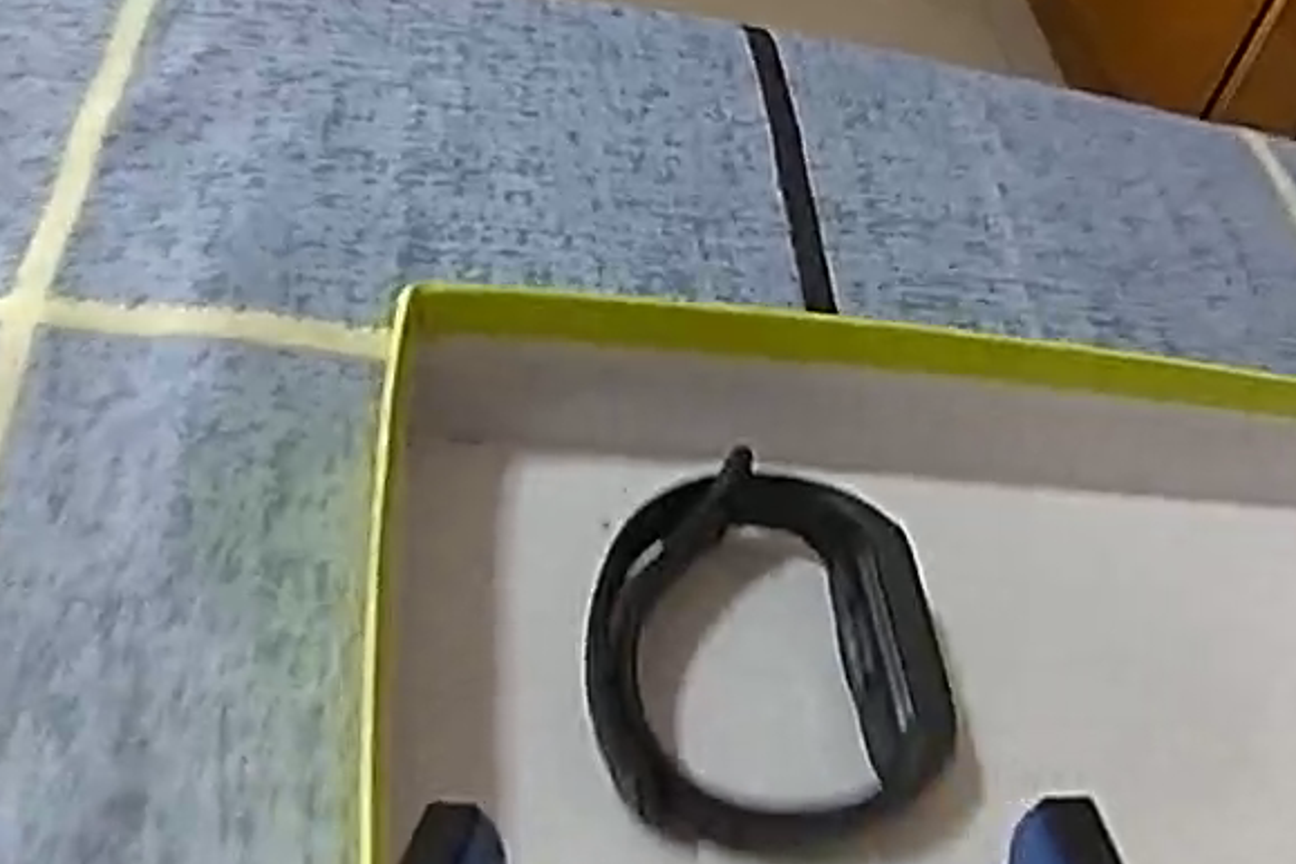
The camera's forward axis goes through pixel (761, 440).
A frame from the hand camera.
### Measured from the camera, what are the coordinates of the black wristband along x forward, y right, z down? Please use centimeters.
(21.1, 2.1, 2.5)

